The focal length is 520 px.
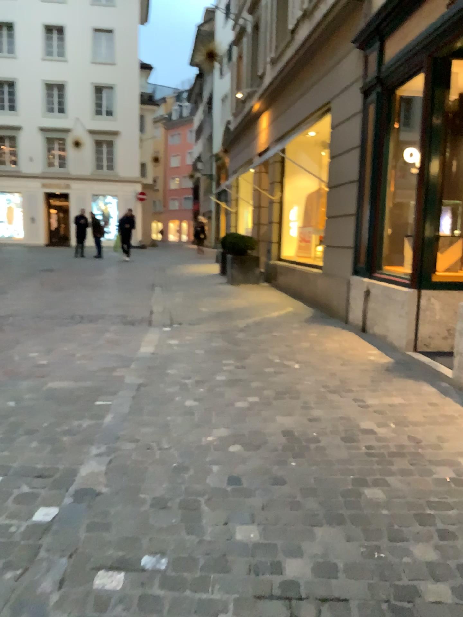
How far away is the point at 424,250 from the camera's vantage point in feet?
15.7

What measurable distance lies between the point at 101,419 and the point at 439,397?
235 centimetres

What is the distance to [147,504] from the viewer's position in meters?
2.24

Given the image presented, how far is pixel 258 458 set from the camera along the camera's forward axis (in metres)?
2.72

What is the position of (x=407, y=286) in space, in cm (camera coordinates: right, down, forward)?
(170, -14, 499)

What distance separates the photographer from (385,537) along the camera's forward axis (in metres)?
2.04

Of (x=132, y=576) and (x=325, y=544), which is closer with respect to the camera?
(x=132, y=576)

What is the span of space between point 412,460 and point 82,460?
1699 mm

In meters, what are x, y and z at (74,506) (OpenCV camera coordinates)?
(-0.66, 0.86, 2.19)

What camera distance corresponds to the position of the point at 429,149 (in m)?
4.68

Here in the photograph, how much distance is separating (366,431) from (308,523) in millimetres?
1076

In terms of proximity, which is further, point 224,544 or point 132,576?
point 224,544

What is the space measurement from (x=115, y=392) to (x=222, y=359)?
4.07 ft

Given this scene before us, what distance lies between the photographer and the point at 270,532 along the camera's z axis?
6.78 feet

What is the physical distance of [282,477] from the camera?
8.27 ft

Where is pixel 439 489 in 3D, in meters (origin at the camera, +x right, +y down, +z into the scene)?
(0.97, 0.87, 2.41)

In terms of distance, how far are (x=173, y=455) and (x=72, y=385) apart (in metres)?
1.37

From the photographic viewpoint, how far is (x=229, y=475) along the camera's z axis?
2529mm

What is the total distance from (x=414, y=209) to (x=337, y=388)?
1.99m

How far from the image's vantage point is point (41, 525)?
204cm
